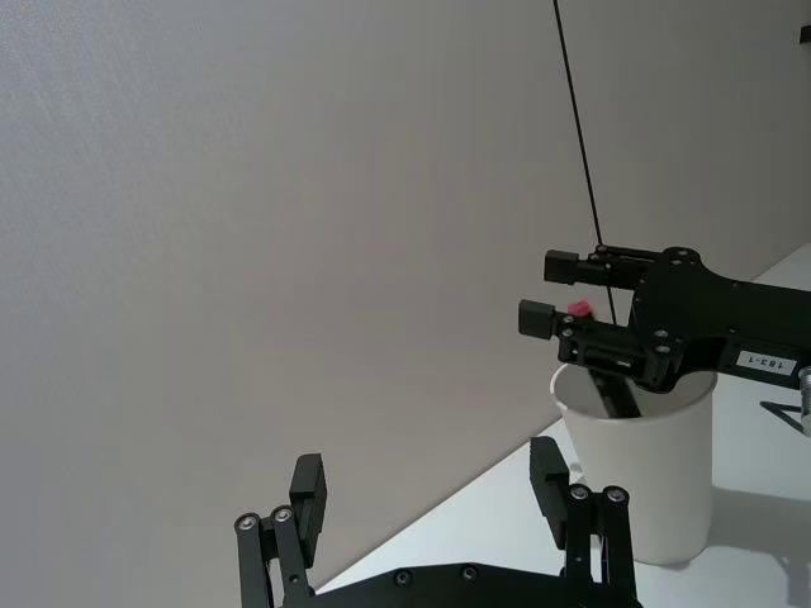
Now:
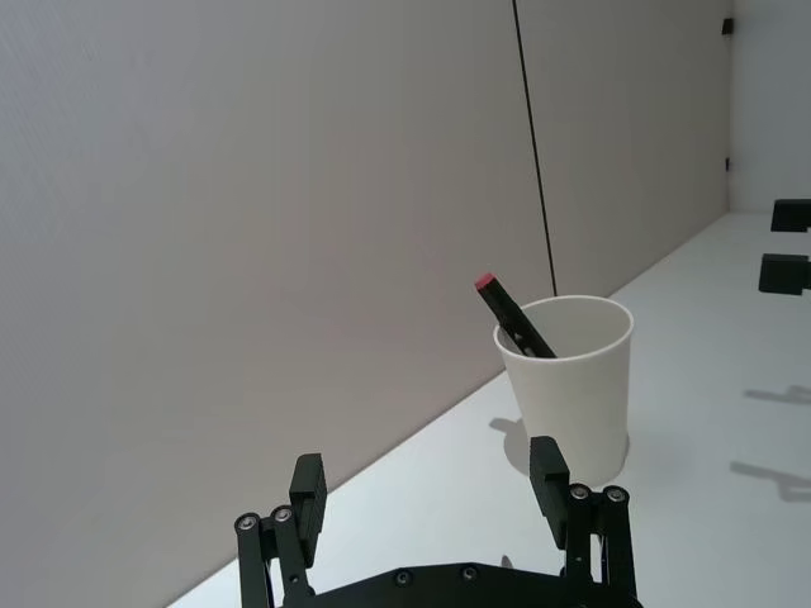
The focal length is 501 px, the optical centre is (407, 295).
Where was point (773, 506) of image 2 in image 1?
out of view
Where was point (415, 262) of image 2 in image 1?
[460, 303]
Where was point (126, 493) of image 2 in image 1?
[151, 554]
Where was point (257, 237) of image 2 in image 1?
[291, 281]
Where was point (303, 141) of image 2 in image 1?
[338, 179]
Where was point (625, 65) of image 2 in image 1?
[690, 82]
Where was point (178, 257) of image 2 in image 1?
[207, 305]
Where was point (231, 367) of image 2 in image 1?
[263, 420]
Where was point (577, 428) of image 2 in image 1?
[649, 499]
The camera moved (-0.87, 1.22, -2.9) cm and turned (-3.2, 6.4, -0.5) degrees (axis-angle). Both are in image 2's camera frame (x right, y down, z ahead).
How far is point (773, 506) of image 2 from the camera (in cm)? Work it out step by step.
In image 1: out of view, so can't triangulate
Estimated depth: about 31.4 cm
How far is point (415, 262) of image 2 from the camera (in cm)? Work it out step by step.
In image 1: (460, 303)
Lens distortion: small
With the camera's turn undone = (460, 303) rotated by (3.2, -6.4, 0.5) degrees = (404, 275)
Shift in y = 275 - 262 = 13 px
Pixels from centre = 275 - 295 = -20 px
Depth = (focal length * move down - pixels from centre * move ahead) / shift = (501 * 1.22 - (-20) * (-2.9)) / 13 = (611.22 - 58) / 13 = 553.22 / 13 = 42.6 cm
